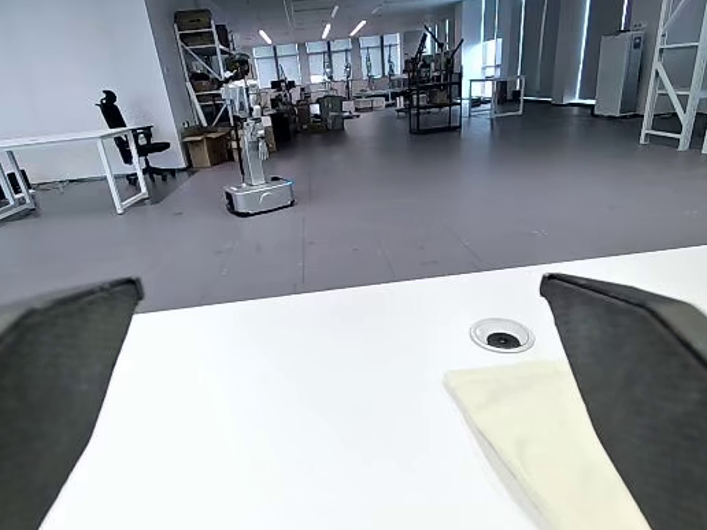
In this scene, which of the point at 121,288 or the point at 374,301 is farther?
the point at 374,301

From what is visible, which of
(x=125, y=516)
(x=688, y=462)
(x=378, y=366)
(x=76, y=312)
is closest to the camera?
(x=688, y=462)

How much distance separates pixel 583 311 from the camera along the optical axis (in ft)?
0.266

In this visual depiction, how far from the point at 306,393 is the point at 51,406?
0.319m

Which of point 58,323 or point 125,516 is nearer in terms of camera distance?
point 58,323

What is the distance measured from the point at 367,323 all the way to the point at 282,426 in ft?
0.527

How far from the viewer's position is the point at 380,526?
253 millimetres

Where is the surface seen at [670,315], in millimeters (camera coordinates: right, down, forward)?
(48, 8, 61)

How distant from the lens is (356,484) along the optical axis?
0.926 feet

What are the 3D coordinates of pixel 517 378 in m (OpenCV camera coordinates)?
(0.145, 0.101, 0.360)

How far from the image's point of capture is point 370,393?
36.3 centimetres

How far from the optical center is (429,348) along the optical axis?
0.414m

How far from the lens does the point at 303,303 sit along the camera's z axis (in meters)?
0.519

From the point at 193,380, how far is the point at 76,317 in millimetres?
358

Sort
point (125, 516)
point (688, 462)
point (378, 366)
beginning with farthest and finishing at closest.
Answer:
point (378, 366)
point (125, 516)
point (688, 462)

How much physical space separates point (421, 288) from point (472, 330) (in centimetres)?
10.8

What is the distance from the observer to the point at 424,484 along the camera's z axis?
27.7 centimetres

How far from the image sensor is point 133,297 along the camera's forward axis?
0.310ft

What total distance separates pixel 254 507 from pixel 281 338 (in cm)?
19.8

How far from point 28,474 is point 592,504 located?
295 mm

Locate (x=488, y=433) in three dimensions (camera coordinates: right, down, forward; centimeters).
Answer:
(10.3, 12.9, 30.9)

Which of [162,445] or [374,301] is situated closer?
[162,445]

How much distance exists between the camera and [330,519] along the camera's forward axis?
0.855ft
